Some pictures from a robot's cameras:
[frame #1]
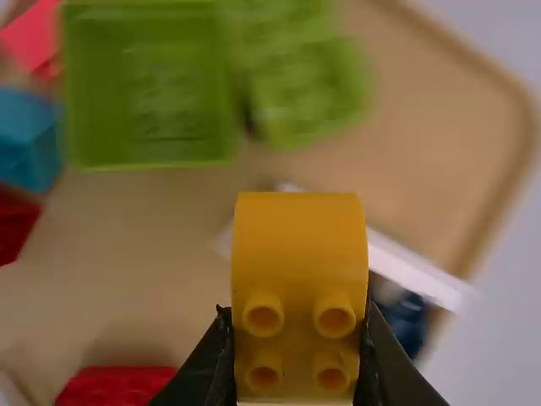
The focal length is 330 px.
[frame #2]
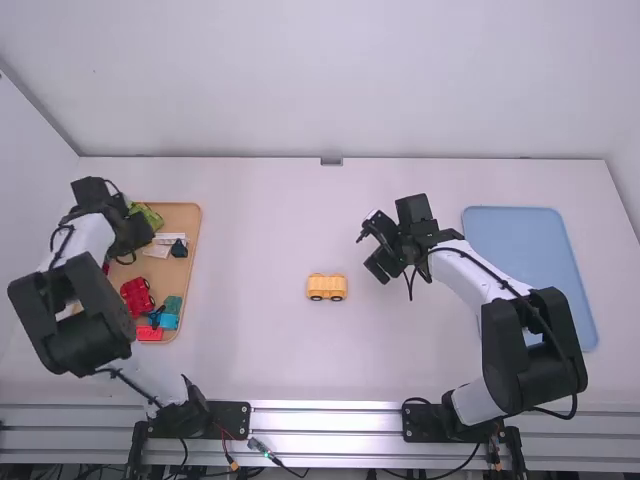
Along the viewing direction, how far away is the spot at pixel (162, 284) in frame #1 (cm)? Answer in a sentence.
It's about 16.9 cm away.
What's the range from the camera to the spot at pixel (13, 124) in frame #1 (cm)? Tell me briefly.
12.6 cm, roughly.
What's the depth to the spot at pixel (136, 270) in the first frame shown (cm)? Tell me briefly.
Around 16.7 cm.
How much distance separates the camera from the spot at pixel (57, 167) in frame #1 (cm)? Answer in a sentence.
That's 15.2 cm.
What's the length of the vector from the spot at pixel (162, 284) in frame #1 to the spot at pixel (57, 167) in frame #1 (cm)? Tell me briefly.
Approximately 7.4 cm.
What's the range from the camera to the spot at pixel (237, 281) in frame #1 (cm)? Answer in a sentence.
It's about 7.2 cm away.
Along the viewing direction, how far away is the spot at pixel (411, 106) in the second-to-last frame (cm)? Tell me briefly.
Somewhere near 17.1 cm.
